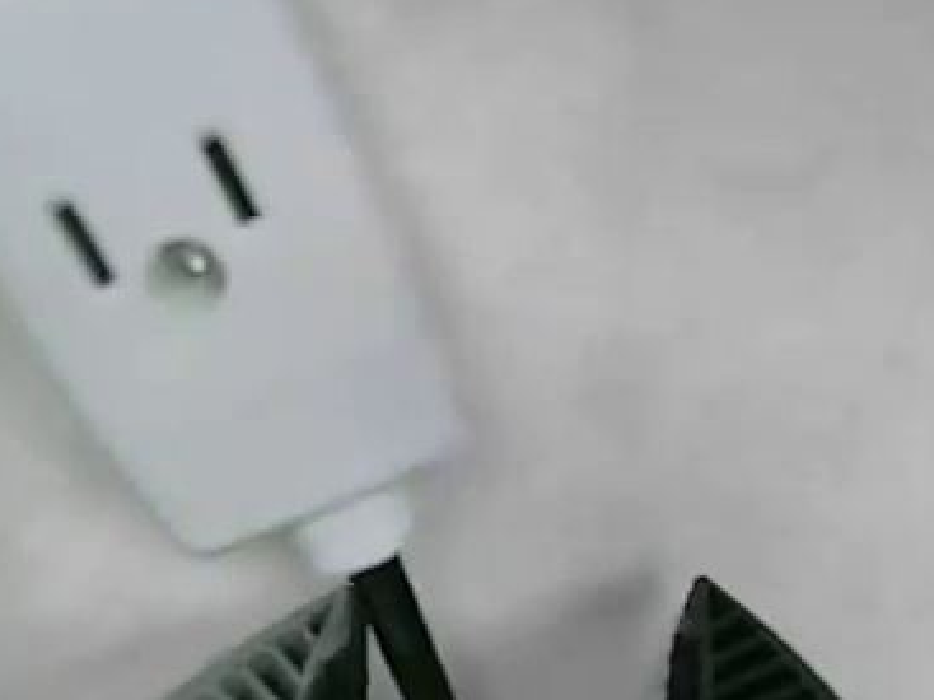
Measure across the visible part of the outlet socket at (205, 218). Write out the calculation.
Real size ≈ 3.3 cm
Edge pixels: (16, 304), (353, 152)
Apparent size = sqrt((353 - 16)^2 + (304 - 152)^2) = 370 px
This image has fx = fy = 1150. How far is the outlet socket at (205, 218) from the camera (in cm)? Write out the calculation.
Depth = focal length * real size / apparent size = 1150 * 3.3 / 370 = 10.3 cm
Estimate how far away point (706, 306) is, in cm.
11.5
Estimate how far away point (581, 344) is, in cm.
11.6
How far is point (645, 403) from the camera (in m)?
0.120
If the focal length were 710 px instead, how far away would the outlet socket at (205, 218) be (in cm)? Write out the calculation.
Depth = focal length * real size / apparent size = 710 * 3.3 / 370 = 6.3 cm
